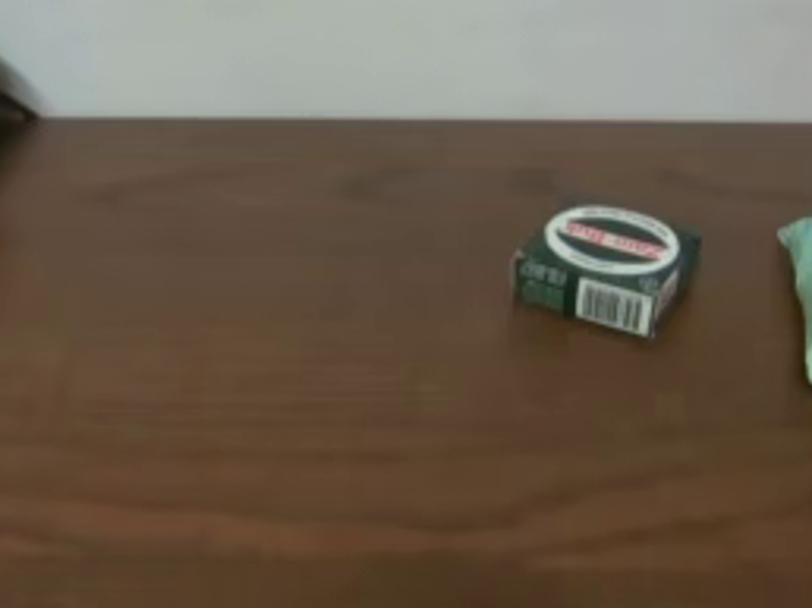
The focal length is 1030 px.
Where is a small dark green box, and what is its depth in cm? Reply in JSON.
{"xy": [602, 269], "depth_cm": 42.6}
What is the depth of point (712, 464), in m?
0.36
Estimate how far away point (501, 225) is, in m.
0.51
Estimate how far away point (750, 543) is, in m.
0.33
